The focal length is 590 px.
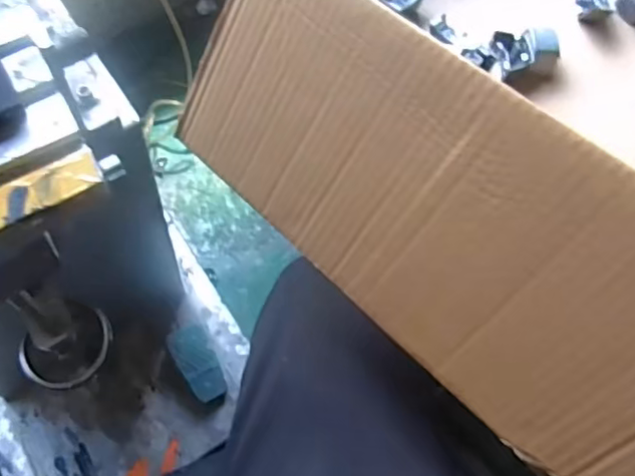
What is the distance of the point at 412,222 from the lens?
42.1cm

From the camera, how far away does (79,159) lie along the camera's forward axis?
248 mm

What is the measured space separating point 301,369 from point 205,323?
0.49 metres

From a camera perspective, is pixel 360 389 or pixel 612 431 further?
pixel 360 389

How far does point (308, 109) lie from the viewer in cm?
43.5

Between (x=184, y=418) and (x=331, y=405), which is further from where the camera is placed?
(x=184, y=418)

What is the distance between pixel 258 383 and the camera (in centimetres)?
55.6

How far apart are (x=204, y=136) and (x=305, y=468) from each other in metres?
0.28

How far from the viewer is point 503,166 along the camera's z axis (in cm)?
37.5

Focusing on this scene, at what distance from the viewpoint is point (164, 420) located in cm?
93.0

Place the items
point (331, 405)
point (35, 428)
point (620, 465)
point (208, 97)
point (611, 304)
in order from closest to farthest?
point (611, 304) → point (620, 465) → point (208, 97) → point (331, 405) → point (35, 428)

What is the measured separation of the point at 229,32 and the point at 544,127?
0.23 m

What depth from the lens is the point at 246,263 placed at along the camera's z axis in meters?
1.19

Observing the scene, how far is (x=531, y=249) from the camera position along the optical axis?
387mm

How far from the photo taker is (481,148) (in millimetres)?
377

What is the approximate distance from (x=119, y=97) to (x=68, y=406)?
597 mm

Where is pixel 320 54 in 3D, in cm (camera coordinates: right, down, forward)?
(0.1, -13.1, 41.1)

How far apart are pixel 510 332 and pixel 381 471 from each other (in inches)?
6.10

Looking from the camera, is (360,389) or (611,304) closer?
(611,304)

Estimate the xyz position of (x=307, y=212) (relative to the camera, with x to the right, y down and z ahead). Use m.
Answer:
(-0.010, -0.021, 0.468)

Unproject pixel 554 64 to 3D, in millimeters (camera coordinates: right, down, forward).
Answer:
(175, -134, 469)

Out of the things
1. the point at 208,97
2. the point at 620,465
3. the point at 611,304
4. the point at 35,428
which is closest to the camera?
the point at 611,304

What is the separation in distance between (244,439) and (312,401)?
0.222 feet
